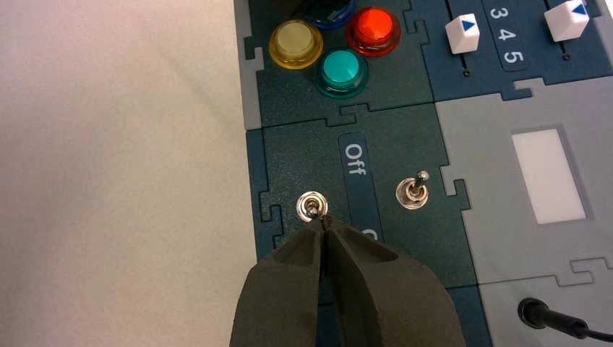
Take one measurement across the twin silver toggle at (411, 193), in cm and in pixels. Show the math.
Real size ~ 1.7 cm
Edges: (397, 201), (426, 186)
Size in pixels = sqrt((426 - 397)**2 + (201 - 186)**2) = 33 px
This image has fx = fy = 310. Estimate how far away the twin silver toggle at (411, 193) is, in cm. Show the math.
Depth = focal length * real size / size in pixels = 310 * 1.7 / 33 = 16.0 cm
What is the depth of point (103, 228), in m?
0.267
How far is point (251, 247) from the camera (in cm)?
25.3
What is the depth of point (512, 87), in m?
0.174
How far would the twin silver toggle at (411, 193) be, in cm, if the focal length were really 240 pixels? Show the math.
Depth = focal length * real size / size in pixels = 240 * 1.7 / 33 = 12.4 cm
